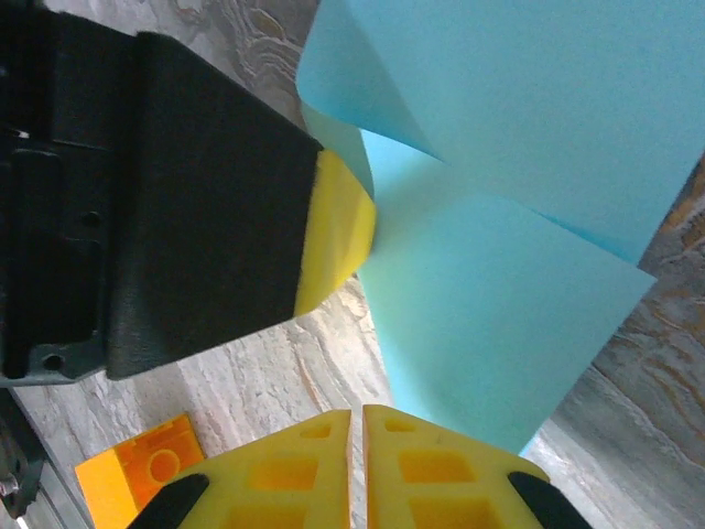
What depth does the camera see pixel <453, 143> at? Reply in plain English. About 107 millimeters.
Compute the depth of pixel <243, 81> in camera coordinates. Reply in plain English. It's 141 millimeters away.
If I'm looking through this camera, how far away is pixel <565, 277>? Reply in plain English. I'd estimate 95 millimeters.
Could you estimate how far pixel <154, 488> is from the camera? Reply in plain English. 161 millimeters, roughly.
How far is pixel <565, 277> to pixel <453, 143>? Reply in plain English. Roughly 41 millimeters.
